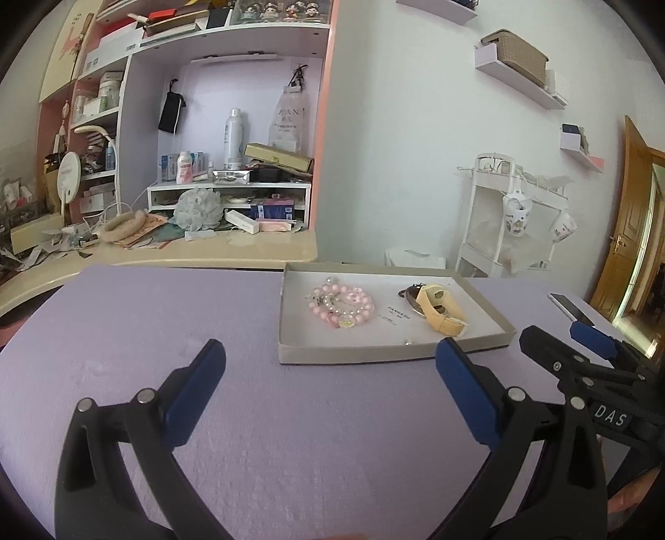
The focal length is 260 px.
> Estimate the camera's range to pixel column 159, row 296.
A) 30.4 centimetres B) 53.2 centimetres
A
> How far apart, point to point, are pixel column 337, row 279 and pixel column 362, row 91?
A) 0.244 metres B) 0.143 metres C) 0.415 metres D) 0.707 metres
D
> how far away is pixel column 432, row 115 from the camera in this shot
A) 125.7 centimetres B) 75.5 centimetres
B
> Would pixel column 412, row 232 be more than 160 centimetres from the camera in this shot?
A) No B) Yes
A
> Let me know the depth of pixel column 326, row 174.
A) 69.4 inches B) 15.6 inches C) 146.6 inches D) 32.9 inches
D
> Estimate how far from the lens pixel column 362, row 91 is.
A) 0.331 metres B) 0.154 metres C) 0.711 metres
C
